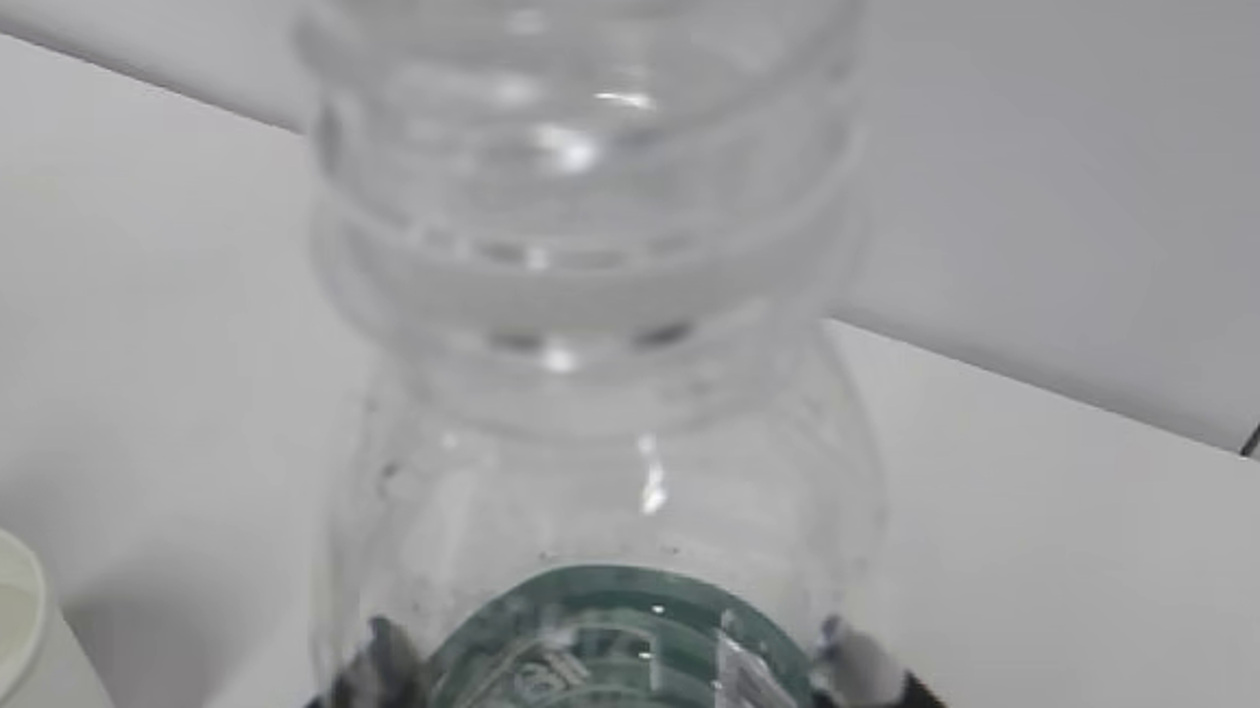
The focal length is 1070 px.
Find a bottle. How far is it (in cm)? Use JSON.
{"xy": [541, 303], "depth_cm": 43.2}
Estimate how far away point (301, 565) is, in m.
0.392
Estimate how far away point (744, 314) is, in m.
0.444
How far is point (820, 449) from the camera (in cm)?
41.7
